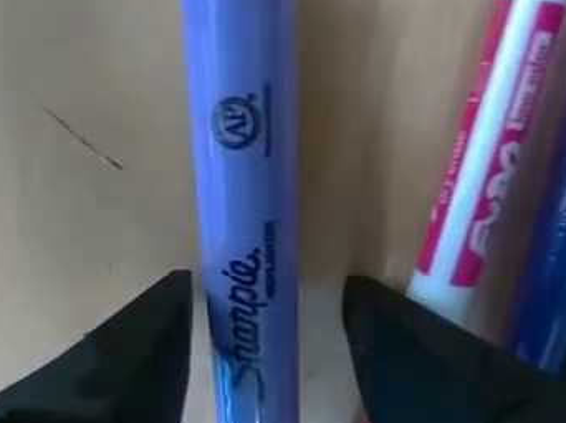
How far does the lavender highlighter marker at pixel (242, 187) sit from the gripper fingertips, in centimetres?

About 3.9 cm.

